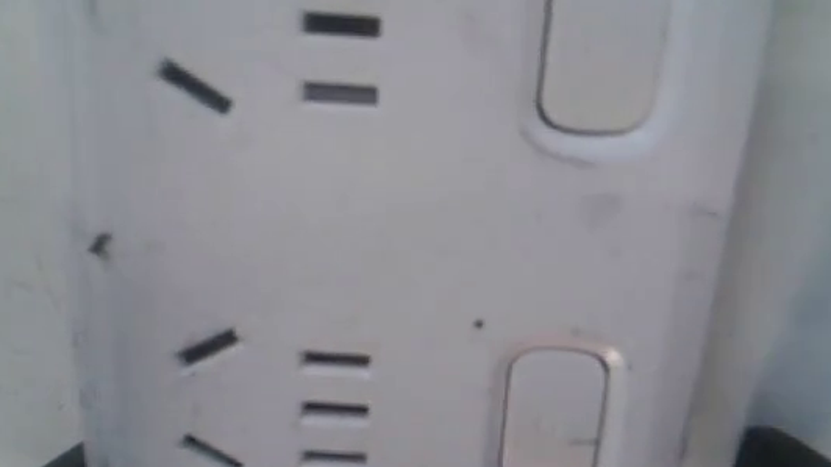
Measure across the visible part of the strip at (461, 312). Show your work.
True size ≈ 6.8 cm
Edges: (72, 312), (708, 312)
Size in pixels = 708 - 72 = 636 px
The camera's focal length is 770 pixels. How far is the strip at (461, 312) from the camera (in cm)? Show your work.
Depth = focal length × true size / size in pixels = 770 × 6.8 / 636 = 8.2 cm
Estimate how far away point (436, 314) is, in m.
0.080
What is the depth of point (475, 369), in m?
0.082
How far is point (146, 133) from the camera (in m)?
0.076
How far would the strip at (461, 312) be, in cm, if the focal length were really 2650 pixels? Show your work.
Depth = focal length × true size / size in pixels = 2650 × 6.8 / 636 = 28.3 cm
